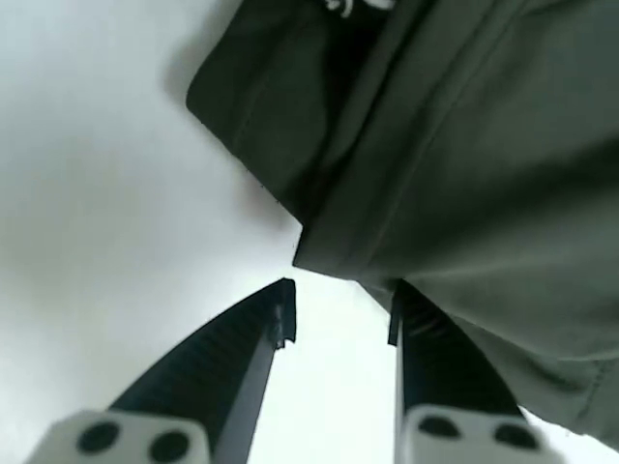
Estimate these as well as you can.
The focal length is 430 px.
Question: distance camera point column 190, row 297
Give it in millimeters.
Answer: 146 millimetres

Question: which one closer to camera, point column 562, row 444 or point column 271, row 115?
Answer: point column 271, row 115

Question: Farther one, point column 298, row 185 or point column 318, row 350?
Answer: point column 318, row 350

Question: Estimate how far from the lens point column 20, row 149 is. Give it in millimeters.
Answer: 129 millimetres

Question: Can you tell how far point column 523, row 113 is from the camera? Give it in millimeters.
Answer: 123 millimetres

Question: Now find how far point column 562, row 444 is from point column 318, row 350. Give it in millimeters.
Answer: 105 millimetres

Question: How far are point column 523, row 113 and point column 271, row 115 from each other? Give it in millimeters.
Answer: 71 millimetres

